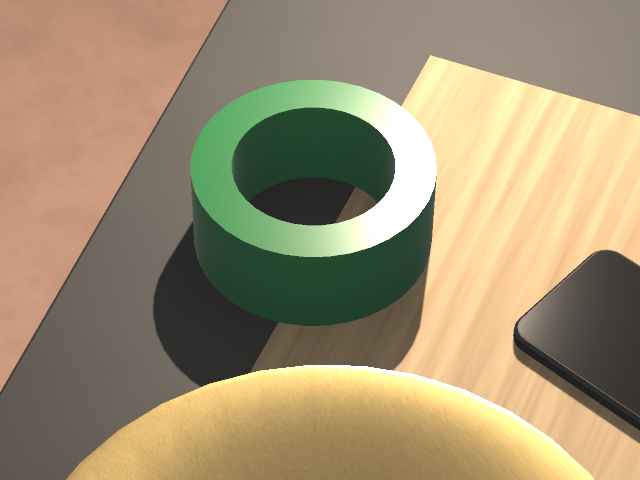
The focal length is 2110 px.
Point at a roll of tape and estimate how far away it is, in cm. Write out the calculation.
Pixel: (313, 256)
Endpoints: (192, 203), (434, 203)
Apparent size = 434 - 192 = 242 px
Actual size ≈ 11.1 cm
Distance from the camera = focal length * actual size / apparent size = 2110 * 11.1 / 242 = 96.8 cm
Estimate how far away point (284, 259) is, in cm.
94.3
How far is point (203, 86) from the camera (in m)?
1.08
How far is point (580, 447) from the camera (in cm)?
93.0
